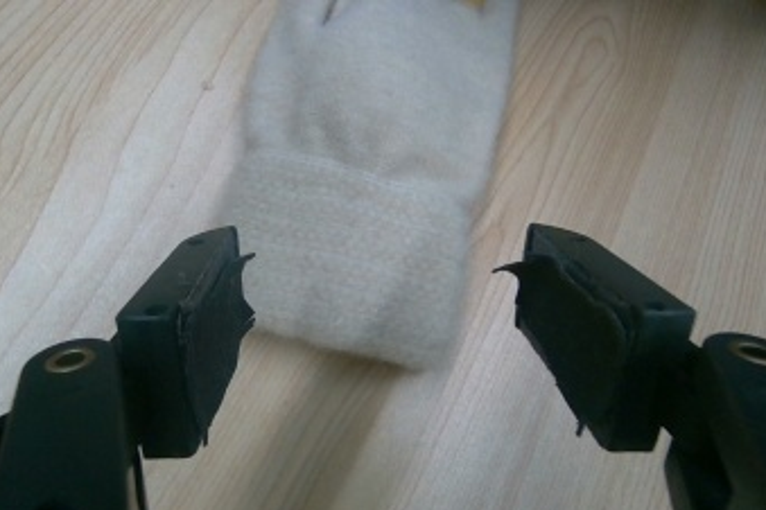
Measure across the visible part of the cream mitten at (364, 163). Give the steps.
Physical size: about 7.8 cm
Opposite edges: (244, 140), (483, 187)
Size in the image = sqrt((483 - 244)^2 + (187 - 140)^2) = 244 px
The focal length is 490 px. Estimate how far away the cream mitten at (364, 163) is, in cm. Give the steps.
Depth = focal length * physical size / size in the image = 490 * 7.8 / 244 = 15.7 cm
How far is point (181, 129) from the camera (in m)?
0.165
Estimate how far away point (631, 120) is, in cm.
19.5
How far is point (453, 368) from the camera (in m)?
0.151
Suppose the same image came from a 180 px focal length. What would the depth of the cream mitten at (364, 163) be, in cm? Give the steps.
Depth = focal length * physical size / size in the image = 180 * 7.8 / 244 = 5.8 cm
